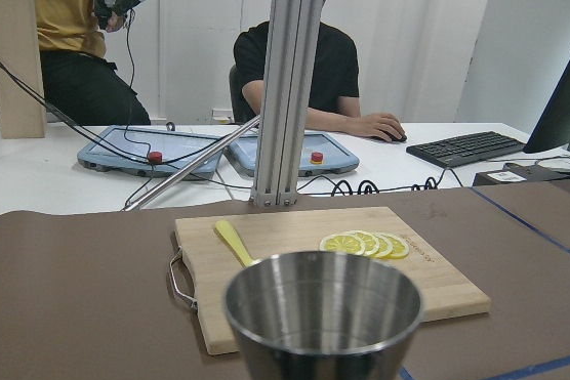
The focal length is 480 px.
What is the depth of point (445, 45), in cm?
250.7
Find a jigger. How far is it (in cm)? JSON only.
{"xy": [323, 322], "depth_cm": 14.8}
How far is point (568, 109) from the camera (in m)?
1.024
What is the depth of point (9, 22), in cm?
103.4
